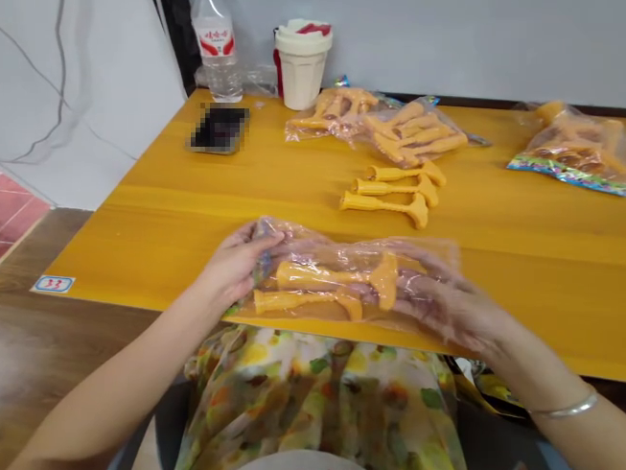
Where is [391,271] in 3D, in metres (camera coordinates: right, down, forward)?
(0.073, 0.046, 0.292)

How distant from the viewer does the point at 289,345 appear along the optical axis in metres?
0.484

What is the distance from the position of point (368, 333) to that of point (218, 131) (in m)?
0.608

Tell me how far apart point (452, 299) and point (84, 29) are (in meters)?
0.841

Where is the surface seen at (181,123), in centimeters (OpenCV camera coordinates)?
(-23.7, -26.4, 53.1)

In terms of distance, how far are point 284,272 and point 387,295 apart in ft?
0.339

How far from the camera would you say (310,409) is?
400 mm

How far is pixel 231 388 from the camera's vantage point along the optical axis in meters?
0.435

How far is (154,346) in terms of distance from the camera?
26.6 cm

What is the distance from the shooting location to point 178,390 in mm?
445

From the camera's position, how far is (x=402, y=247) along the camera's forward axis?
1.048 ft

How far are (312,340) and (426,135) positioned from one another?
1.595ft

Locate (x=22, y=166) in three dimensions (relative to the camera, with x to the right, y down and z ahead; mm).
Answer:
(-1034, -323, 994)

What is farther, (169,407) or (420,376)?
(420,376)

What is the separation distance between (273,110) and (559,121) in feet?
1.502

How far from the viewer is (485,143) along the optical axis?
53.6 centimetres

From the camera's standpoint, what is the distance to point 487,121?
0.613 metres

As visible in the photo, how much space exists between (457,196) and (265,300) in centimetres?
33.7

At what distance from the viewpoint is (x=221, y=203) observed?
423 millimetres
